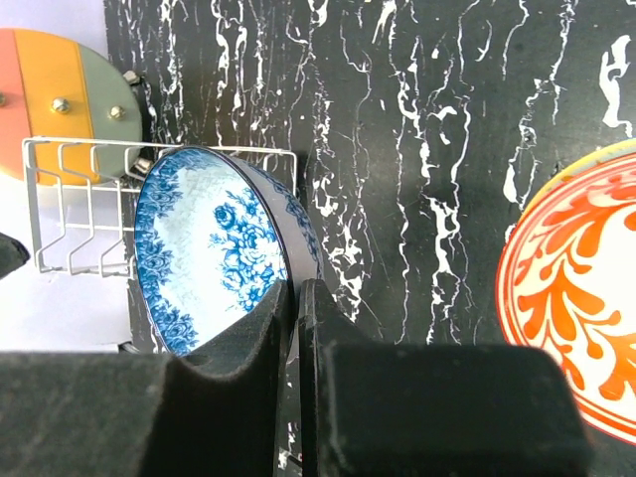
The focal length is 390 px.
Tell which is farther away: the cylinder at column 49, row 89 or pixel column 276, row 129. The cylinder at column 49, row 89
Estimate how far from the lens the red bowl at column 576, row 318 is. (in inches) 7.3 inches
between pixel column 494, row 279 and pixel column 559, row 327 which is further from camera Pixel column 494, row 279
Quick check: how far is the red bowl at column 576, row 318 from the cylinder at column 49, row 89? (in inches) 26.7 inches
Distance of pixel column 3, row 104 from the lens? (in inches) 20.3 inches
Depth of pixel column 243, row 291 from the viewer? (in inches) 8.5 inches
